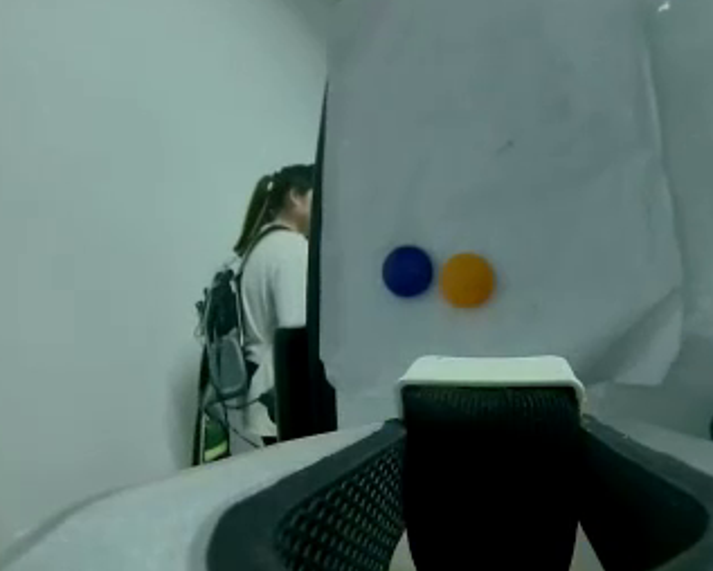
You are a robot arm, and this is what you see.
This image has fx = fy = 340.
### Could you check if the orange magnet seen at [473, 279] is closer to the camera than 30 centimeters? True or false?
true

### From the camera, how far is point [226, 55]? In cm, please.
152.4

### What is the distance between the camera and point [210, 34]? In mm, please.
1425

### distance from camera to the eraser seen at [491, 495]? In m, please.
0.093

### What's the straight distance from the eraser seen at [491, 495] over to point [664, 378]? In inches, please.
5.3

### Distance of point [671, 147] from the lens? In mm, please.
130

